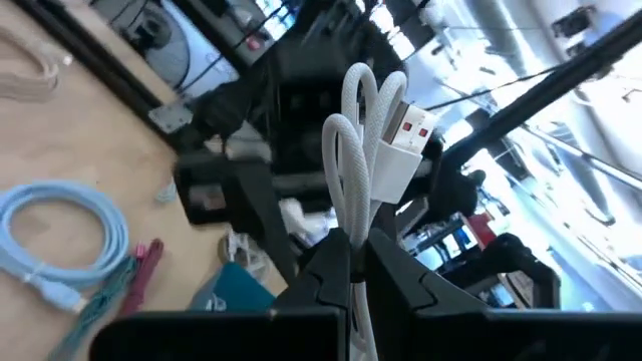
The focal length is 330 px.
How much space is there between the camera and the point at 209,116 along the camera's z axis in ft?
2.055

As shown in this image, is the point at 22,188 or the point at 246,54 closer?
the point at 22,188

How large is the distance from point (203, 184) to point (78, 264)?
0.910 ft

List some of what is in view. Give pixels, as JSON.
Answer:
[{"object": "white USB cable", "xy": [366, 140]}]

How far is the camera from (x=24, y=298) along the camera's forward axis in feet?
1.024

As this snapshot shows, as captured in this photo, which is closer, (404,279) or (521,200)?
(404,279)

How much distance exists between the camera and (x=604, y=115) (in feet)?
12.134

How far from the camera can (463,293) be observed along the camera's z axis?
6.4 cm

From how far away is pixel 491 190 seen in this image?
4.860 meters

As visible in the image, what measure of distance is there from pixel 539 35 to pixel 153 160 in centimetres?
447.3

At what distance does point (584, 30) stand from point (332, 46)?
423.5 cm

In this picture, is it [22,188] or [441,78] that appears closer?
[22,188]

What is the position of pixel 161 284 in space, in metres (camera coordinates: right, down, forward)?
(-0.221, 0.137, 0.439)

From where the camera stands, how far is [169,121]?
2.108 ft

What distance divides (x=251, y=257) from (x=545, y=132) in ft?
16.760

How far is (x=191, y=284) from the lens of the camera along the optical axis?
478mm

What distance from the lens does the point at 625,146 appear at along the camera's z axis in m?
3.663

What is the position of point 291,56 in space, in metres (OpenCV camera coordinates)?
(-0.020, -0.079, 0.200)
